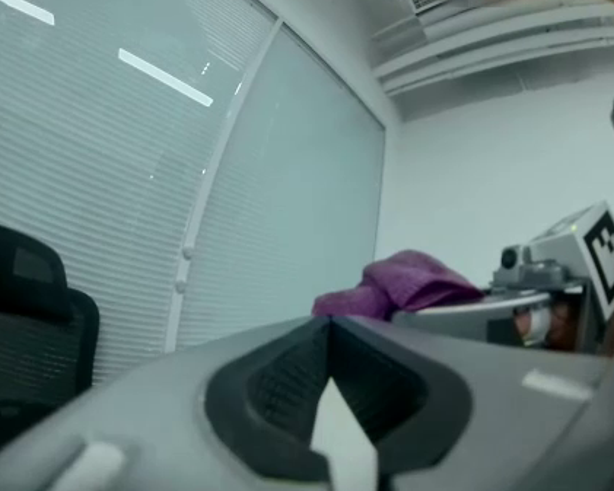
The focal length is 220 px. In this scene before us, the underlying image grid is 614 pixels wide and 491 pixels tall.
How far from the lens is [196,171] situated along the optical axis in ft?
2.260

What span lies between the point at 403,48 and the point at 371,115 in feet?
2.946

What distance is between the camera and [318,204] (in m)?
1.095

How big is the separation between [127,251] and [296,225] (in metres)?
0.672

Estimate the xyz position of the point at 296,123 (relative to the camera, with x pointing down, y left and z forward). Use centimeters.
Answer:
(-59.6, 5.5, 96.6)

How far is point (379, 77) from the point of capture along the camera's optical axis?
1458 millimetres

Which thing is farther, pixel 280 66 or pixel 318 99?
pixel 318 99

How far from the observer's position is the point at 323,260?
1136 millimetres

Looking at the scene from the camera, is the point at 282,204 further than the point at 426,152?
No

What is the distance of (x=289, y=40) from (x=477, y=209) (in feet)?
4.990

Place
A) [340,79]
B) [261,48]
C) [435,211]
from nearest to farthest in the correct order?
[261,48], [340,79], [435,211]

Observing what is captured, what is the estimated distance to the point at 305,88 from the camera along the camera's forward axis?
98.3 cm

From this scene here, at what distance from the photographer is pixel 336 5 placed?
3.515ft

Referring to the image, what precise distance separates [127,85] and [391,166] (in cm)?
167.8

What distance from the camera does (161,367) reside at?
66 millimetres

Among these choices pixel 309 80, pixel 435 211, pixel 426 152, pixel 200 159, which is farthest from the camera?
pixel 426 152

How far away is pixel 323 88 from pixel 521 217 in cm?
142.6

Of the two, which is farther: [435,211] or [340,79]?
[435,211]

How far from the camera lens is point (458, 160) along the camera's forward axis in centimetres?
130.1

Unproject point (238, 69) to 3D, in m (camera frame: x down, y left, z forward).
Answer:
(-0.729, 0.302, 0.724)

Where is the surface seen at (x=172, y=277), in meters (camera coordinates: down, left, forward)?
(0.115, 0.435, 0.667)

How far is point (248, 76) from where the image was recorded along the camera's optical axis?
756 mm

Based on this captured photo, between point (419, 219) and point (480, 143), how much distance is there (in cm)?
75.3
